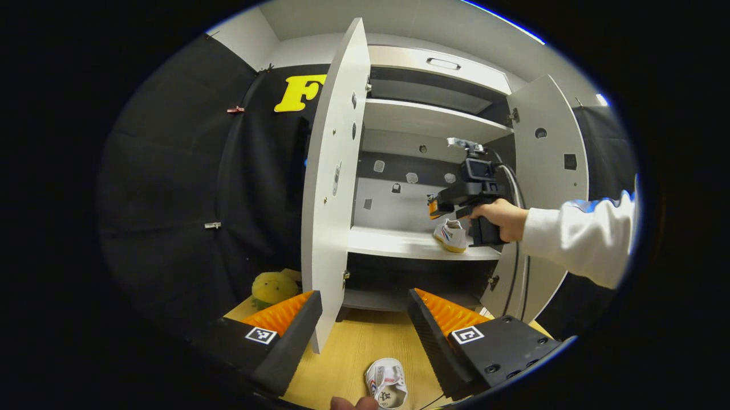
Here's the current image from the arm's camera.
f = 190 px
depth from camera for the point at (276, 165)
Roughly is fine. I'd say 32 in.
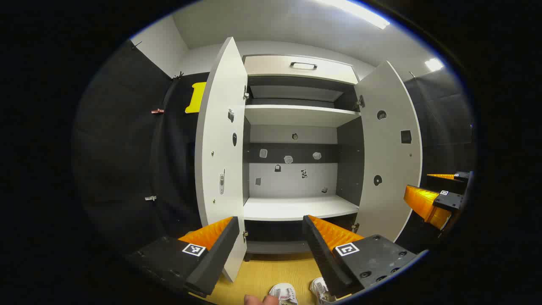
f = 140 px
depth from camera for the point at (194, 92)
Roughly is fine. I'd say 34 in.
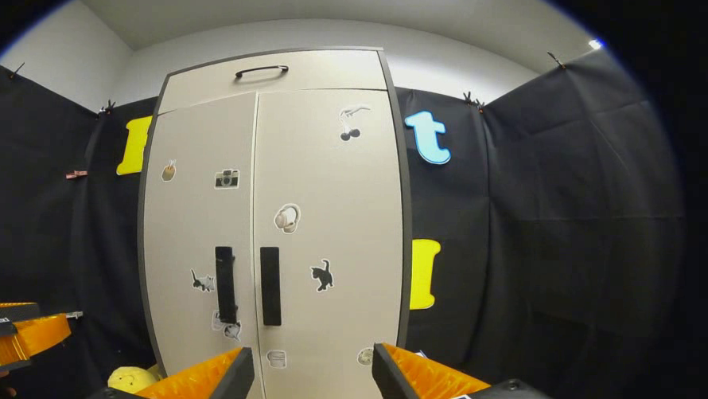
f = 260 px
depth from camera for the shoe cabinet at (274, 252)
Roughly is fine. I'd say 16 in.
